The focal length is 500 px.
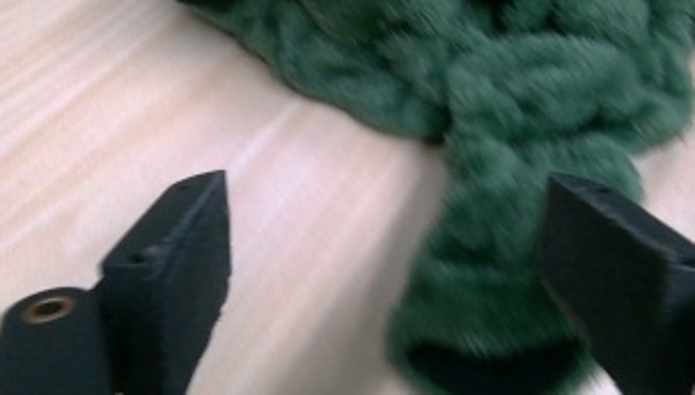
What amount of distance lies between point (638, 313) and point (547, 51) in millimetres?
107

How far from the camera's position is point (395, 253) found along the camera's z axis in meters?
0.16

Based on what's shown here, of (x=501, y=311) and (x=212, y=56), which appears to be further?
(x=212, y=56)

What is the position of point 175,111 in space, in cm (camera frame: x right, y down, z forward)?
(-6.1, -3.0, 17.4)

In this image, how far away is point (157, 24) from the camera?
0.19 m

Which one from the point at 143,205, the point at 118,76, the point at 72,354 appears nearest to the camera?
the point at 72,354

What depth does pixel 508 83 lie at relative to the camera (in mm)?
156

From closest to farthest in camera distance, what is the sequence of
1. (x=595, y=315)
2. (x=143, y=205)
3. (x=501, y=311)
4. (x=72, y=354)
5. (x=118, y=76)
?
(x=72, y=354)
(x=595, y=315)
(x=501, y=311)
(x=143, y=205)
(x=118, y=76)

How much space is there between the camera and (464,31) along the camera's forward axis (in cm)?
16.7

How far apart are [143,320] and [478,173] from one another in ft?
0.34

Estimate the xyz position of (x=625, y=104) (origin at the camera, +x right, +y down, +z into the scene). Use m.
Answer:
(0.088, -0.029, 0.157)

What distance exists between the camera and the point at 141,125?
17.0 cm

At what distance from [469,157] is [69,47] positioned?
15.0 cm

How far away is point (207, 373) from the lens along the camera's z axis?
5.44 inches

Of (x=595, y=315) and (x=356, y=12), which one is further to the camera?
(x=356, y=12)

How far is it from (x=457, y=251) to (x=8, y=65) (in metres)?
0.17

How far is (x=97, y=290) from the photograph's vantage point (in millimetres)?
68

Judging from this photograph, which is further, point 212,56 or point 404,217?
point 212,56

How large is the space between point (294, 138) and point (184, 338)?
0.352ft

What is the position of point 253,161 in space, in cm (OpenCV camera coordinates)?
(-3.2, -1.2, 16.8)

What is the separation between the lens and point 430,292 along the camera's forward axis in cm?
13.5

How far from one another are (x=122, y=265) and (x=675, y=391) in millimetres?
80

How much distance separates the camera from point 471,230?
138mm
